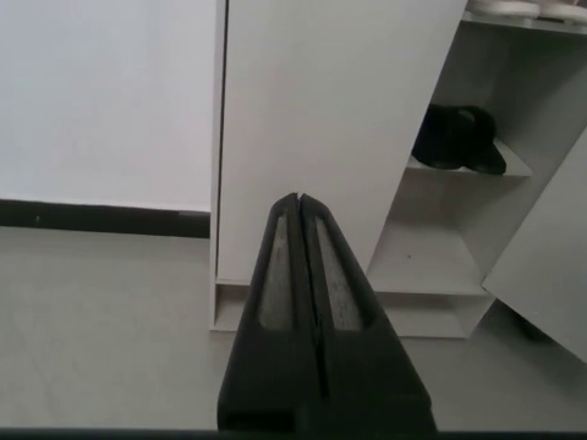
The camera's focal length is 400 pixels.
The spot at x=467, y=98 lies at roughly seventy-three centimetres from the camera.
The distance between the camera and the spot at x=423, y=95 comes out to forty-five centimetres.
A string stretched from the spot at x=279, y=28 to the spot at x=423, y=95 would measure eighteen centimetres.
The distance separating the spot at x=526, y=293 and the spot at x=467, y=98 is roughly thirty-five centimetres.
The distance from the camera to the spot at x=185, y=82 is sixty-five centimetres.
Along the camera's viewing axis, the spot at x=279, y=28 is thirty-eight centimetres out.
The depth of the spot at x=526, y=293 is sixty-three centimetres.
